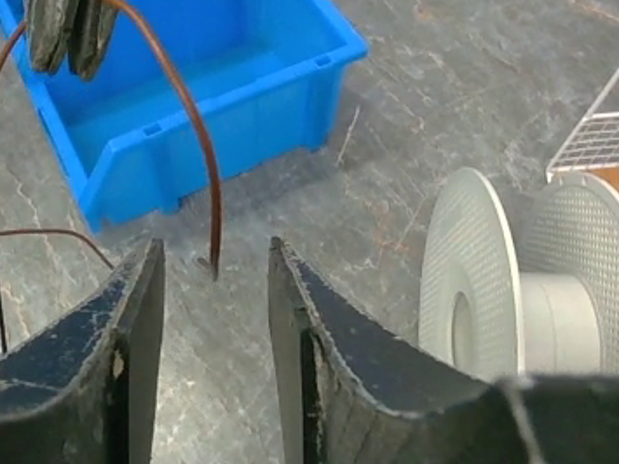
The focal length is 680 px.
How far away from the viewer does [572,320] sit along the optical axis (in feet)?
1.26

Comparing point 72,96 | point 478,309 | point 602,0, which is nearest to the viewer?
point 478,309

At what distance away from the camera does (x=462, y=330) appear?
1.390 ft

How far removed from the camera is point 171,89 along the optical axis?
1.991 feet

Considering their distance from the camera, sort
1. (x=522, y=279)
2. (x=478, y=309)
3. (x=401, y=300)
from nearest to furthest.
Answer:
(x=478, y=309)
(x=522, y=279)
(x=401, y=300)

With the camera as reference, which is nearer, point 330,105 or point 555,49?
point 330,105

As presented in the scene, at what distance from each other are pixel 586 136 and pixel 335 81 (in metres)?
0.20

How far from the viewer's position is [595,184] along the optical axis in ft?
1.27

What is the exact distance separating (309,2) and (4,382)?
49.1 centimetres

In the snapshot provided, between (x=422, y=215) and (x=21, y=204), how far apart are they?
33.1cm

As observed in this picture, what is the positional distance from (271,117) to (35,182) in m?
0.21

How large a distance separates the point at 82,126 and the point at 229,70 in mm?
144

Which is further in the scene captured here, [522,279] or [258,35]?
[258,35]

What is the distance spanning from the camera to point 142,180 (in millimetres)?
497

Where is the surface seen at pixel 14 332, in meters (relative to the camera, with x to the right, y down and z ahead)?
(-0.221, 0.076, 0.496)

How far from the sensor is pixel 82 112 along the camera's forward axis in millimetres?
586

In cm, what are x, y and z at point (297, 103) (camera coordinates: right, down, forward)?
(-1.0, -10.0, 52.6)

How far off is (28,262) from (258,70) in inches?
10.51

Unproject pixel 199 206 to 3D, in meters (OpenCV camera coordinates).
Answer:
(-0.091, -0.021, 0.556)

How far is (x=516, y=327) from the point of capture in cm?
31.9

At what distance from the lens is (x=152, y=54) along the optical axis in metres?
0.58

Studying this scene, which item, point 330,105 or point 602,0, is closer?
point 330,105

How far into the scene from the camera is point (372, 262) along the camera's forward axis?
1.790 feet
